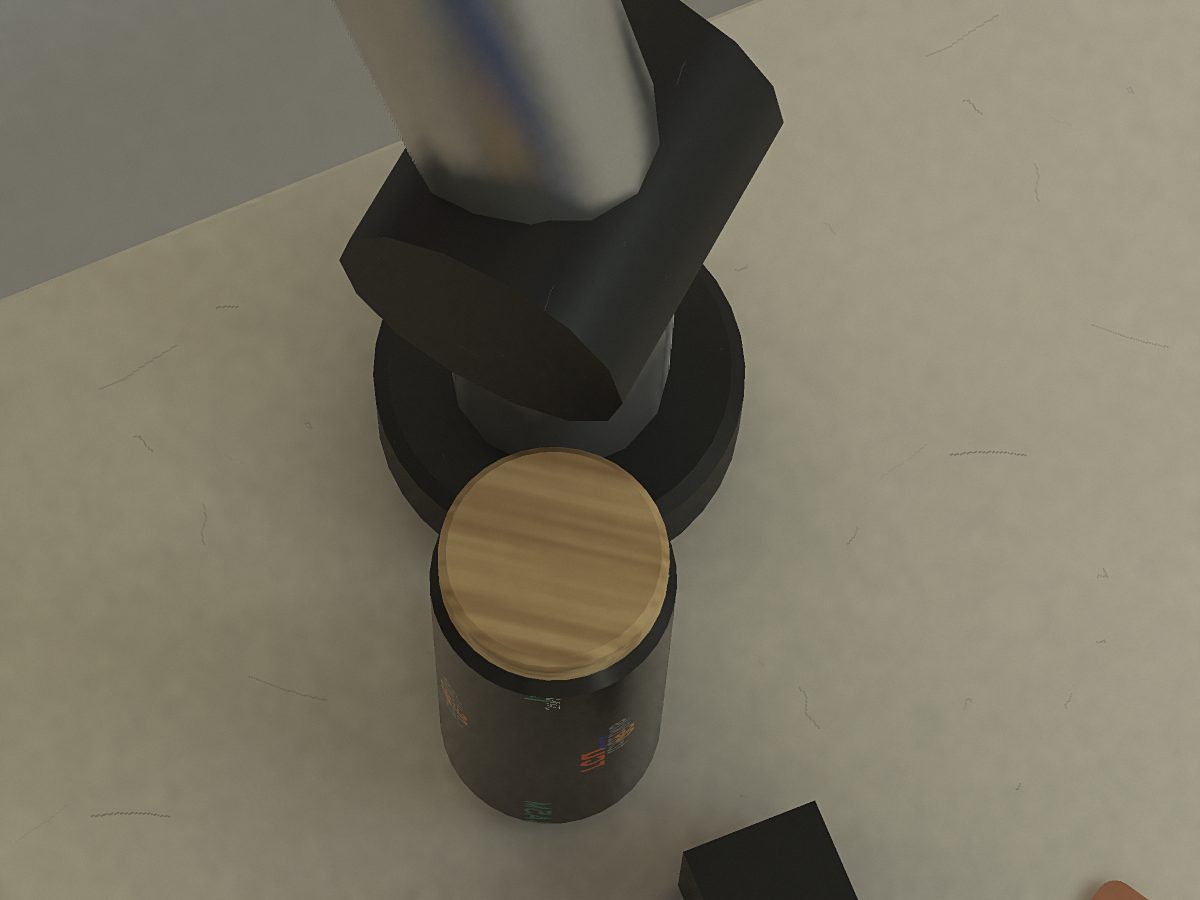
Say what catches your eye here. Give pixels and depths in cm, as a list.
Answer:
- jar (552,633): 92.6 cm

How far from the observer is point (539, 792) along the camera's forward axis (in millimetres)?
1026

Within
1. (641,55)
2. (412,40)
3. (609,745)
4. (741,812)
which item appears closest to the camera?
(412,40)

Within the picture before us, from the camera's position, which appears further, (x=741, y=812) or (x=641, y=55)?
(x=741, y=812)

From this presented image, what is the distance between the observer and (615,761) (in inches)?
39.99

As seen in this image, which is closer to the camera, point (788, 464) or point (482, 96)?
point (482, 96)

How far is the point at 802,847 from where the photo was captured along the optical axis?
1.023m

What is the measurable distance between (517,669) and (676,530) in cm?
15.8

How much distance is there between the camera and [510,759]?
1.002m

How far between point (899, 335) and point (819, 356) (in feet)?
0.079

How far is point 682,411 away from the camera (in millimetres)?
1067

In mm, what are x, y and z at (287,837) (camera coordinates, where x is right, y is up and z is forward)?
(-86, -106, 1060)

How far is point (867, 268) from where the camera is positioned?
1121mm

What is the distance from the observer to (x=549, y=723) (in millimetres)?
963

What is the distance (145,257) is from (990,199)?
0.246m

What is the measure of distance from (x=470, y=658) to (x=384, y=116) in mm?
546

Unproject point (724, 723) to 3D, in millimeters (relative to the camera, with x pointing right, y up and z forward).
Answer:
(35, -76, 1073)

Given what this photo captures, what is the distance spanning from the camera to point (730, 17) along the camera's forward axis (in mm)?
1147
